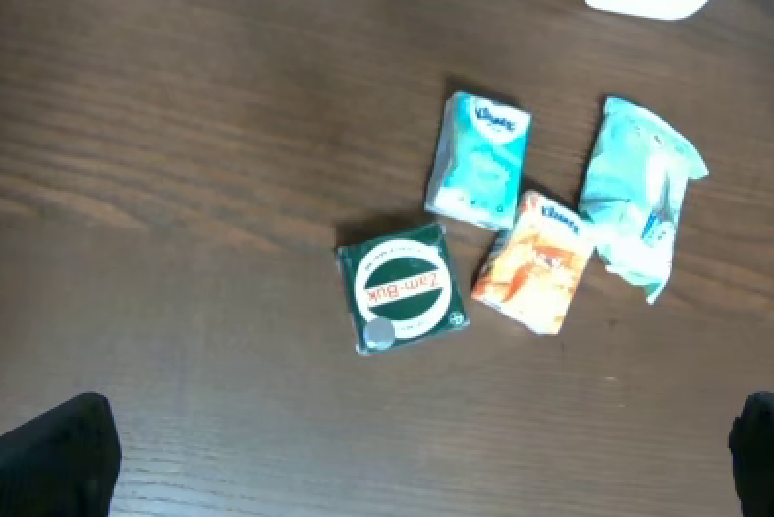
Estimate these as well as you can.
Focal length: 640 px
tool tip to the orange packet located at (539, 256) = 28.9 cm
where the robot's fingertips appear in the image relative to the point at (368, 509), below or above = above
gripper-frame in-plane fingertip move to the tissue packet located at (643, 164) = right 14.0 cm, down 8.0 cm
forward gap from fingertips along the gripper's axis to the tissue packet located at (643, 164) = 30.0 cm
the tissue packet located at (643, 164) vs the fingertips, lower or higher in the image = higher
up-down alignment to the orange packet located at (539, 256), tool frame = down 12.0 cm
